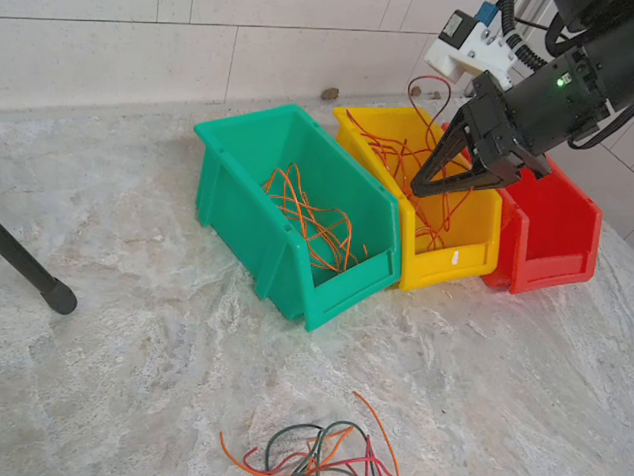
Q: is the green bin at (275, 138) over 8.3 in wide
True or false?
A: False
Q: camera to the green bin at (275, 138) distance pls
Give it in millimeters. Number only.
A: 471
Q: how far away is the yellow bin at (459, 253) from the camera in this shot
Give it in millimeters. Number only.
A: 451
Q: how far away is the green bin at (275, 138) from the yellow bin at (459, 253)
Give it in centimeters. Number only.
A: 20.2
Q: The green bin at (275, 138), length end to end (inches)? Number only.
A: 7.4
